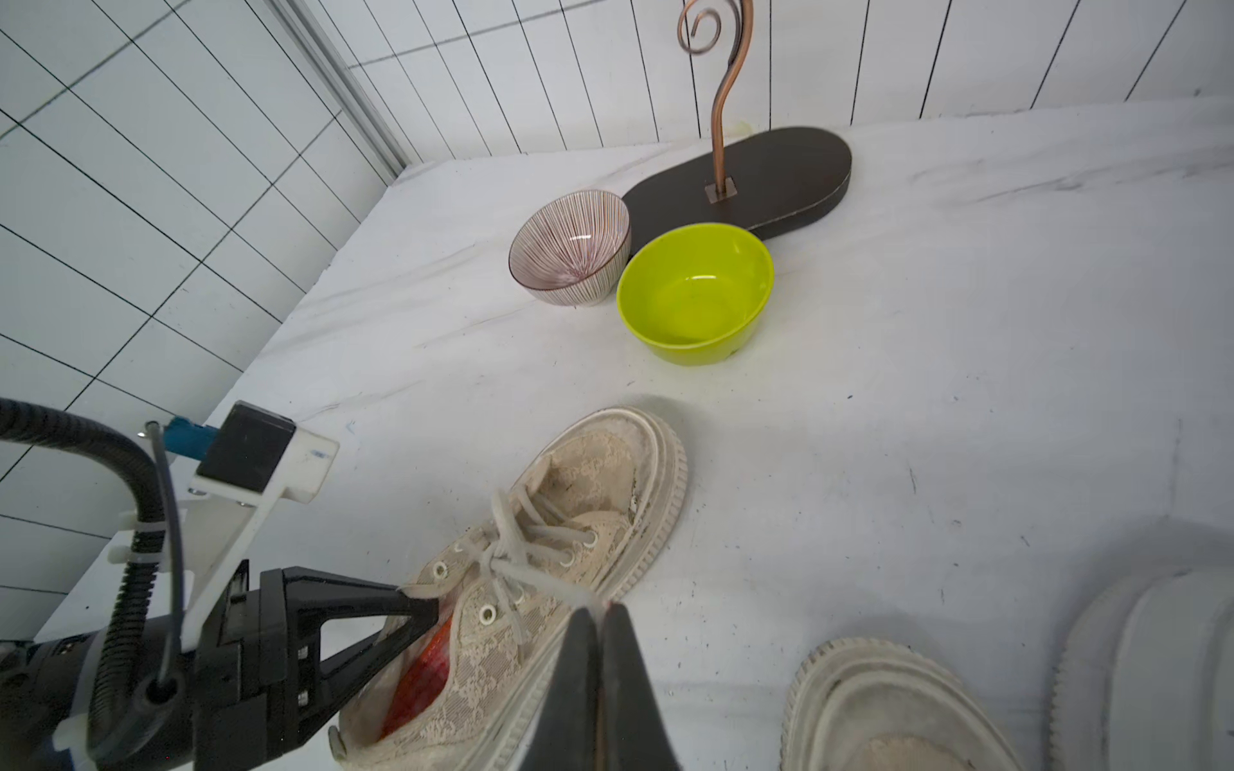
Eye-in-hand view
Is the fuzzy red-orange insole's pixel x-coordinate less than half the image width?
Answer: Yes.
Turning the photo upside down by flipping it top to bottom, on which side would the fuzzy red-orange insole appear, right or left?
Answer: Left.
